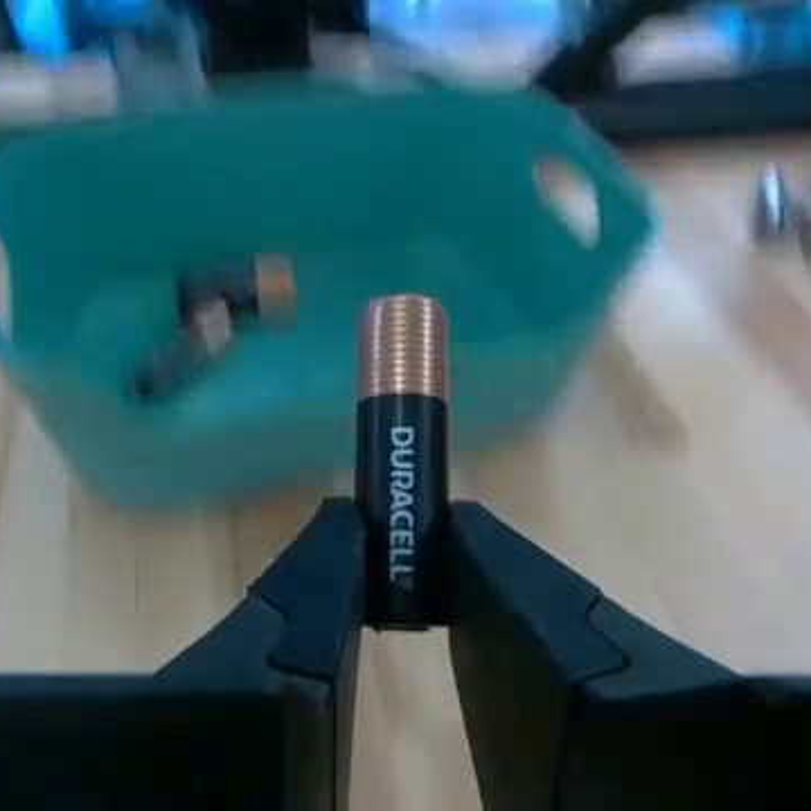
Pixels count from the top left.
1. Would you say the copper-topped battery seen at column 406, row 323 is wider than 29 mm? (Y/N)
N
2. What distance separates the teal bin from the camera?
315 mm
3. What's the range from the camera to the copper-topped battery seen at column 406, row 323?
118 mm
